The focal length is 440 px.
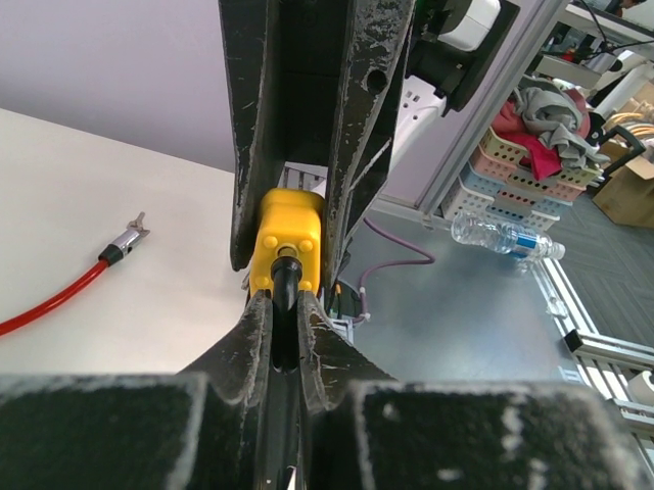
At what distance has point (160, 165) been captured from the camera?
0.72m

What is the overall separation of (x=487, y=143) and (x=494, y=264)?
8.72 inches

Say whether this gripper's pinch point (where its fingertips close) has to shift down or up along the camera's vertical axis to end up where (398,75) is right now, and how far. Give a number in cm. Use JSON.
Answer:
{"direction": "up", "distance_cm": 8.5}

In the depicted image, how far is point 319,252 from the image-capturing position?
157mm

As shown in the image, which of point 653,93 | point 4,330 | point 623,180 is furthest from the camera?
point 653,93

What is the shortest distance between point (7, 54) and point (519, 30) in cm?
81.3

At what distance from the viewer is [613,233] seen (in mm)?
3164

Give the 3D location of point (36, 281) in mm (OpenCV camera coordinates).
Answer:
(-341, 43, 486)

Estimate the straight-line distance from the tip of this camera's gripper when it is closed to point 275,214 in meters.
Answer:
0.03

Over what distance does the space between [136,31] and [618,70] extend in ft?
2.92

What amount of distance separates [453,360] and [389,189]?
0.37 meters

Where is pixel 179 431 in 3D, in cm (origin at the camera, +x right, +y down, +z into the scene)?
(-1.2, 1.6, 3.6)

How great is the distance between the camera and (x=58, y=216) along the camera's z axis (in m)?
0.57

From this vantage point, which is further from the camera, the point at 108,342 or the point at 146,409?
the point at 108,342

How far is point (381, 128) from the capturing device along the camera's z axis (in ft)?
0.61

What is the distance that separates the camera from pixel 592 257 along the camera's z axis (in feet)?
9.13

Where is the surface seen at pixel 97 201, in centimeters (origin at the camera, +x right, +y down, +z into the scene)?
(-33.3, -6.3, 61.1)

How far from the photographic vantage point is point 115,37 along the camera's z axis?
67.3 centimetres

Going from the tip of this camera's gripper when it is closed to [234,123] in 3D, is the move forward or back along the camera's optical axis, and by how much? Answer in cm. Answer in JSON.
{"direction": "forward", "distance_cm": 2.5}

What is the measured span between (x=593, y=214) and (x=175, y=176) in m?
3.35

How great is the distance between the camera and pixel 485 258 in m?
0.84

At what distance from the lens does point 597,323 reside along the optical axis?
2.28 metres

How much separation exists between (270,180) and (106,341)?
371 mm

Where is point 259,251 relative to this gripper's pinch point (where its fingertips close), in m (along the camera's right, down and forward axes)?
(-0.010, -0.016, 0.006)

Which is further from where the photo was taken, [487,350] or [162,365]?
[487,350]

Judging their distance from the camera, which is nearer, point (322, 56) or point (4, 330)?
point (322, 56)

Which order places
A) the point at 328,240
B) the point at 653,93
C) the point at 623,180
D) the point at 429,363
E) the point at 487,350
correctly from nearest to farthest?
the point at 328,240
the point at 429,363
the point at 487,350
the point at 623,180
the point at 653,93
